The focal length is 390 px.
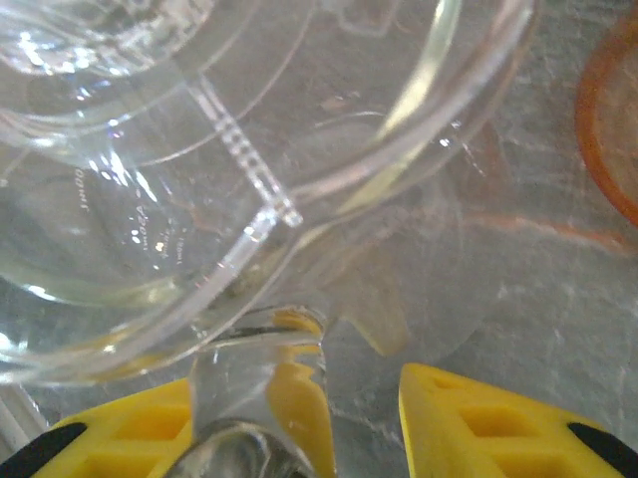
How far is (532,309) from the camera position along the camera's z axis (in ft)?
0.425

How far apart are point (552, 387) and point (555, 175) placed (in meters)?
0.072

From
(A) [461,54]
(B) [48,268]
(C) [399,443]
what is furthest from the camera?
(B) [48,268]

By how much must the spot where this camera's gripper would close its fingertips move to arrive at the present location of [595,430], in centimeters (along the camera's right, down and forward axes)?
(4.3, -0.4, -3.2)

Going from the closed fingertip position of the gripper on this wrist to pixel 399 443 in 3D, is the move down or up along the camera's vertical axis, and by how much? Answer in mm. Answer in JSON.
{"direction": "down", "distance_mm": 35}

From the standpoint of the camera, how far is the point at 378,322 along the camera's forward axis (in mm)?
142

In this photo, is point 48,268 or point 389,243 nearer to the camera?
point 389,243

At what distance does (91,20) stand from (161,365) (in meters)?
0.193

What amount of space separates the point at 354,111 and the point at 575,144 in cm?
8.6

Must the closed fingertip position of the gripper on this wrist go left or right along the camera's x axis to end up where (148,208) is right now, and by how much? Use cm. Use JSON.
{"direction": "left", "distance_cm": 8.2}

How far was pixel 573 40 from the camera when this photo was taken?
0.148m

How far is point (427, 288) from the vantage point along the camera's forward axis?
0.140 meters

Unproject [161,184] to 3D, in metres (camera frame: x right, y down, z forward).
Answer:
(-0.075, -0.024, 0.182)

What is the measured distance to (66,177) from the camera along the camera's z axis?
0.195 meters

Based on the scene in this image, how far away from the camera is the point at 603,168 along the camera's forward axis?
5.16 inches

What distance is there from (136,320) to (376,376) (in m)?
0.106

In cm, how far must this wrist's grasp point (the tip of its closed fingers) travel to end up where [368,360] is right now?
5.0

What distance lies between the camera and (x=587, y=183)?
134 mm

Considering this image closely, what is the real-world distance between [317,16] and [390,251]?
118 millimetres

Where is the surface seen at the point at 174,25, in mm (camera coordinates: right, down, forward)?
(-77, -109, 200)

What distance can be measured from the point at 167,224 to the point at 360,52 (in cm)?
11.6

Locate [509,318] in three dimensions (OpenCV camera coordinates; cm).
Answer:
(6.3, 2.8, 13.1)

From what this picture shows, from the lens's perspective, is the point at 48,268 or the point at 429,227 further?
the point at 48,268

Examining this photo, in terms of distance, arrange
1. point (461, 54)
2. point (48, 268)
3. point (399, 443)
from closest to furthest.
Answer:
point (399, 443) < point (461, 54) < point (48, 268)

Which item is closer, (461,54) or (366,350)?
(366,350)

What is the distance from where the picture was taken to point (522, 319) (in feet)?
0.425

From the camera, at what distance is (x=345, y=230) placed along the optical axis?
0.506 ft
